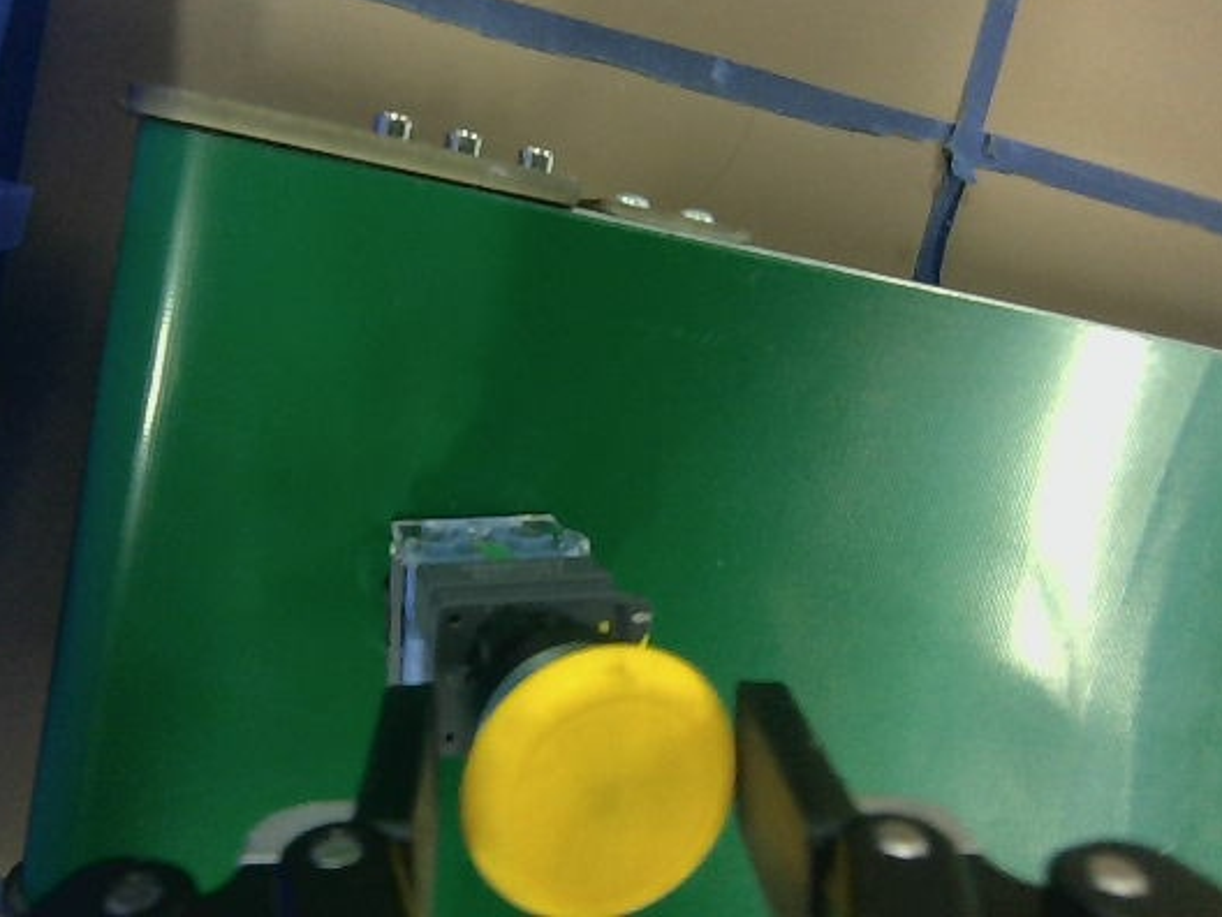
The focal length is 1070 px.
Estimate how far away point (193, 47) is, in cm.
23.6
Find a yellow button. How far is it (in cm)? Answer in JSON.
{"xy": [595, 800], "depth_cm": 13.8}
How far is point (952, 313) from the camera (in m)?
0.225
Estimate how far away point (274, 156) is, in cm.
18.6
